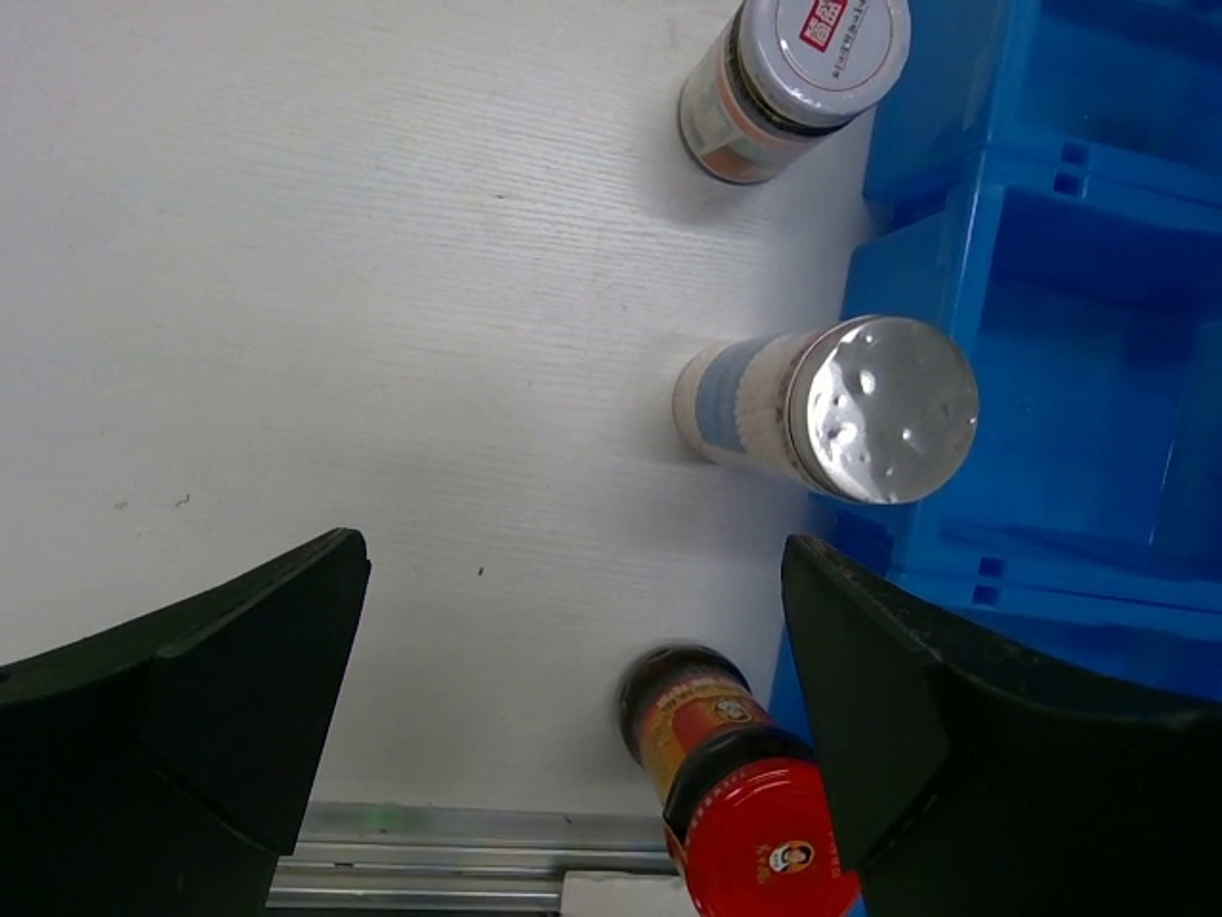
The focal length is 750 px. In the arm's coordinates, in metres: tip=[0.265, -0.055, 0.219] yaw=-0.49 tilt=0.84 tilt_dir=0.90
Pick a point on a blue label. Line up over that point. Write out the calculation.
Blue label: at (722, 377)
Spot straight below the gripper: (502, 474)
Offset right in the image ~ 0.084 m
Offset up in the image ~ 0.042 m
Image right, in the arm's axes = (cos(yaw), sin(yaw)) = (cos(-0.49), sin(-0.49)) = (0.882, -0.471)
Image up, in the arm's axes = (-sin(yaw), cos(yaw)) = (0.471, 0.882)
Move = offset right * image right + offset up * image up = 0.084 * (0.882, -0.471) + 0.042 * (0.471, 0.882) = (0.094, -0.003) m
New position = tip + move = (0.265, -0.055) + (0.094, -0.003) = (0.359, -0.058) m
Length of the move = sqrt(0.094**2 + (-0.003)**2) = 0.094 m
Lined up before moving (within 0.02 m)? 0.094 >= 0.02, so no
